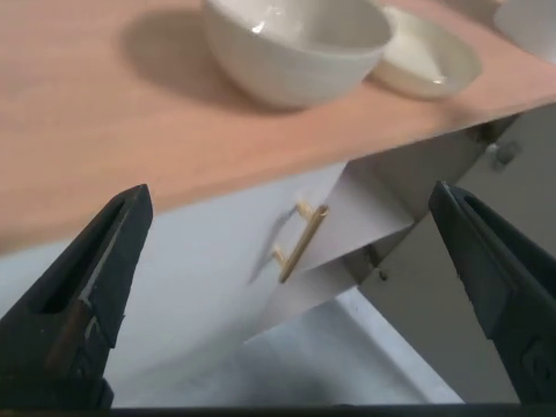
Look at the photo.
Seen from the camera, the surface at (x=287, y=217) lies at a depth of 388 millimetres.
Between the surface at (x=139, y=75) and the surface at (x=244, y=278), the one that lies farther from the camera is the surface at (x=244, y=278).
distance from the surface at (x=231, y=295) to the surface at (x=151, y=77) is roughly 302 millimetres
